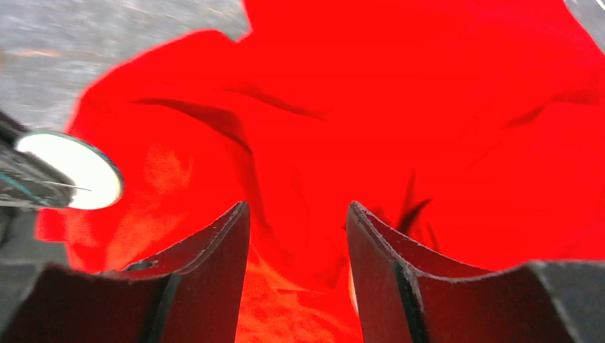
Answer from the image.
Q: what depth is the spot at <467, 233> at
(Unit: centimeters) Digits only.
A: 22.6
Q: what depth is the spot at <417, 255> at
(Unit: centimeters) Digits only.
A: 8.2
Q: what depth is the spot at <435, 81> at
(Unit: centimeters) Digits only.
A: 23.6
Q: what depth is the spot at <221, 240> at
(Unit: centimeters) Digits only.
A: 9.4
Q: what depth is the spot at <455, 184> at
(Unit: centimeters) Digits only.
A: 23.0
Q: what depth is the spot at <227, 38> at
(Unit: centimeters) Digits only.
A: 28.6
